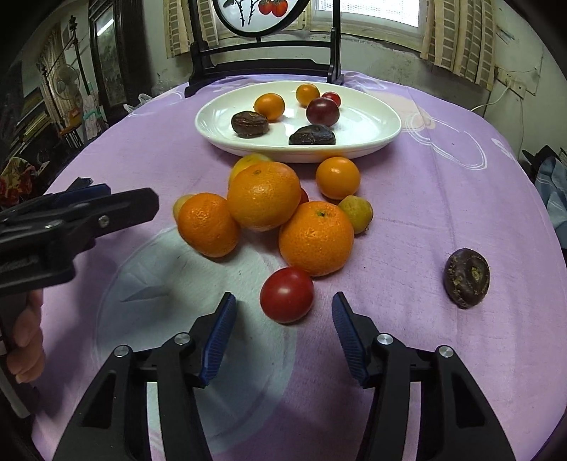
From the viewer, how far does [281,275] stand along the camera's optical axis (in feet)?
0.372

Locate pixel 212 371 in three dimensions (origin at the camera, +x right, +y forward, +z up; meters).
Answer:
(-0.028, 0.070, -0.050)

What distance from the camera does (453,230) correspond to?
0.151m

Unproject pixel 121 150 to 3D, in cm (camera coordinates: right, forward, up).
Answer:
(-27.7, 26.8, 15.4)

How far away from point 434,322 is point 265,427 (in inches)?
4.78

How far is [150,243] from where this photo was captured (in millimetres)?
159

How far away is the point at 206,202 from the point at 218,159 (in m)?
0.116

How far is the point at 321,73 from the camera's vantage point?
0.349 metres

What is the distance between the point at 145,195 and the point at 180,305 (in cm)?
7.3

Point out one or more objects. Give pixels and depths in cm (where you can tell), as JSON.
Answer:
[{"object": "white oval plate", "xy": [383, 131]}, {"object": "red tomato", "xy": [286, 295], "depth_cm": 10.7}, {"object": "dark purple fruit", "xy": [466, 278], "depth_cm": 10.9}, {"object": "plum", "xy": [322, 111], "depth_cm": 21.5}]

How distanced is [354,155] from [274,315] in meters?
0.150

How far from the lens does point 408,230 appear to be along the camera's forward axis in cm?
15.6

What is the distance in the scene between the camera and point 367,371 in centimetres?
6.3

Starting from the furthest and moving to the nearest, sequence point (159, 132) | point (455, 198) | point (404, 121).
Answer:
point (159, 132)
point (404, 121)
point (455, 198)

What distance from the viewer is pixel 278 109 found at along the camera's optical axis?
0.241 metres

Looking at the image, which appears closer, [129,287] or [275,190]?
[275,190]

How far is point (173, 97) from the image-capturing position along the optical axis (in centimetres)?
40.6

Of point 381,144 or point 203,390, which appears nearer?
point 203,390
